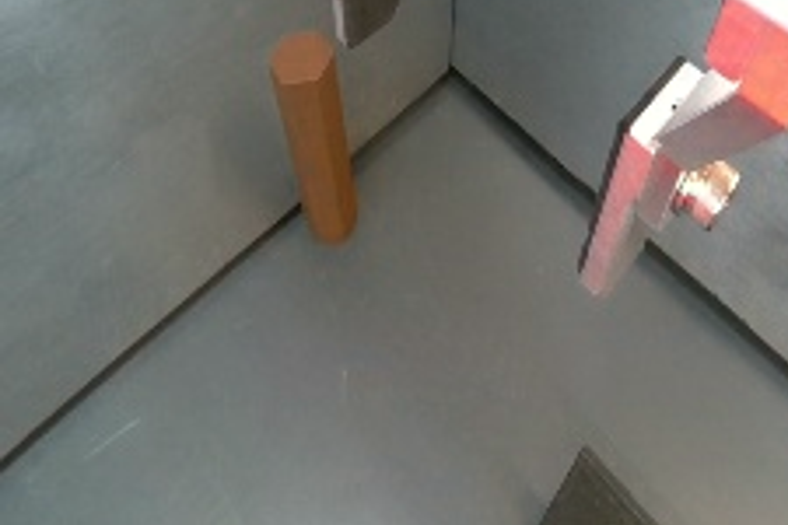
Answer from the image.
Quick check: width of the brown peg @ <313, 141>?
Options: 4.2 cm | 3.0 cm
3.0 cm
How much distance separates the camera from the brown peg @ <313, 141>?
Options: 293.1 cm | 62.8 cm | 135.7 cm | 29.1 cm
29.1 cm
